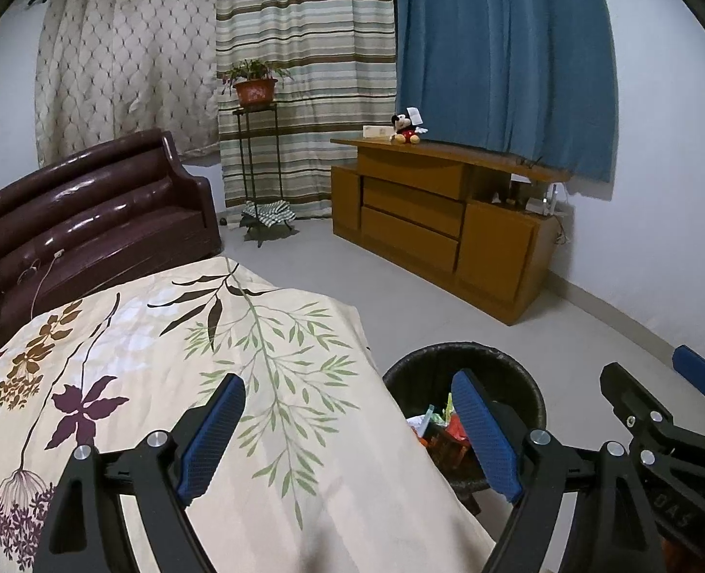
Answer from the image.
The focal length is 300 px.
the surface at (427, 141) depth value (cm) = 158.8
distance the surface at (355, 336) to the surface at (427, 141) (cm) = 161.8
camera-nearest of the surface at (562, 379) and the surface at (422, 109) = surface at (562, 379)
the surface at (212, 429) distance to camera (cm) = 7.8
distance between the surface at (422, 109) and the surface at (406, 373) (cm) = 181.6
